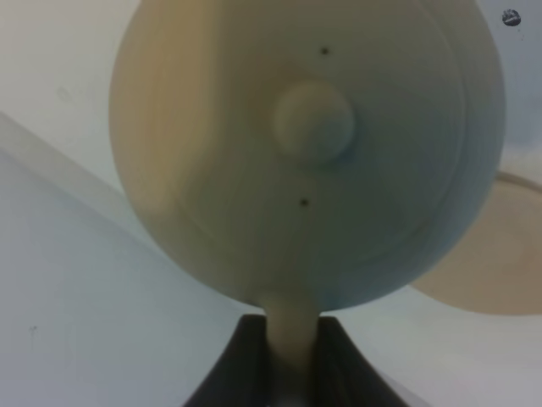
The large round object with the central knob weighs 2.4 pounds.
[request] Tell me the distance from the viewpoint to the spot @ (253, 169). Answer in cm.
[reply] 11.8
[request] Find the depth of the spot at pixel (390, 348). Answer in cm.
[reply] 42.4
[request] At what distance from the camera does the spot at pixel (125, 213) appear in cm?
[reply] 39.4
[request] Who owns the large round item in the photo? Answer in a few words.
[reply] Can't tell from the photo
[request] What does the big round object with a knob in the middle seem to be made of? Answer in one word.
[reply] Metal
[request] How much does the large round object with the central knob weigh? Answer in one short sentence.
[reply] It weighs 2.4 pounds.
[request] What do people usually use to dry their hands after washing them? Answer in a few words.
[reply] A towel
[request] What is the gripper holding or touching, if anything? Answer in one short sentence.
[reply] The gripper seems to be holding a pale, handle-like part joined to the large round object.
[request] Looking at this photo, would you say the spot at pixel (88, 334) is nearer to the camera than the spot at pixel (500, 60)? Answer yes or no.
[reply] No
